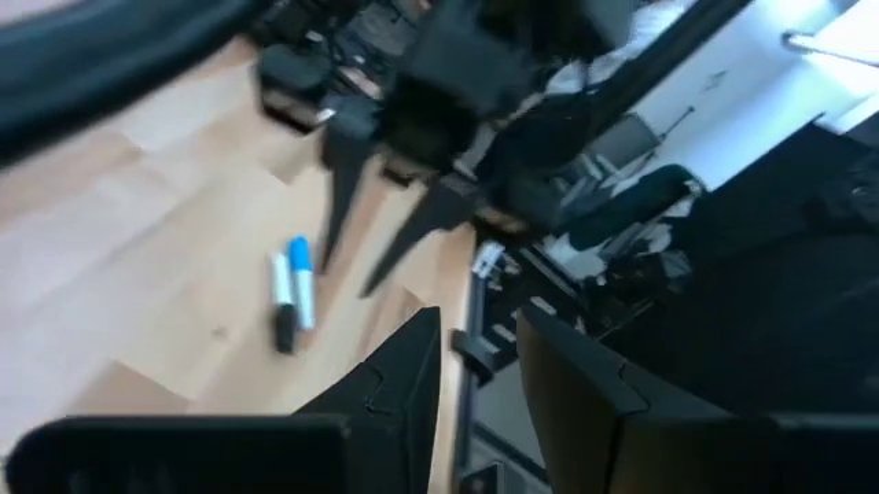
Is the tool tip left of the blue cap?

no

